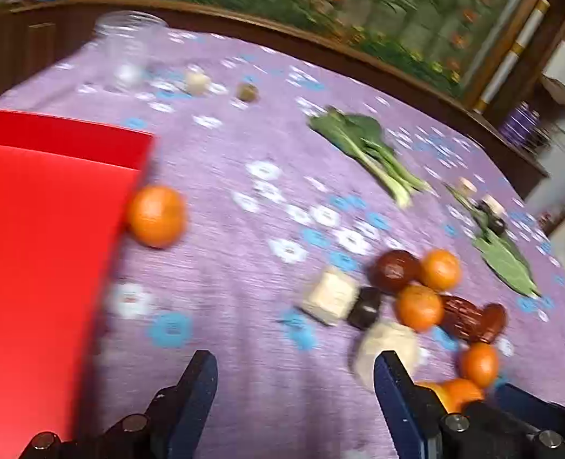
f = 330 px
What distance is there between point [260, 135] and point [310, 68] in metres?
0.357m.

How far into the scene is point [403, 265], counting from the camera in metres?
0.228m.

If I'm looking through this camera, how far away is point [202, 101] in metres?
0.365m.

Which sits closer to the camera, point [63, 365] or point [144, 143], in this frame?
Point [63, 365].

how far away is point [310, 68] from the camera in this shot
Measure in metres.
0.611m.

